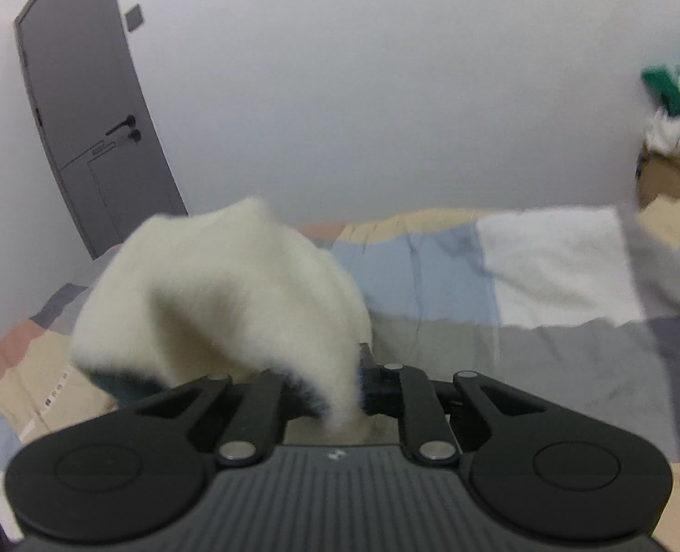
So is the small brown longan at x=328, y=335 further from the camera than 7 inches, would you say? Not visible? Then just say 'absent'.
absent
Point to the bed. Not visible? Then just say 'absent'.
x=539, y=317
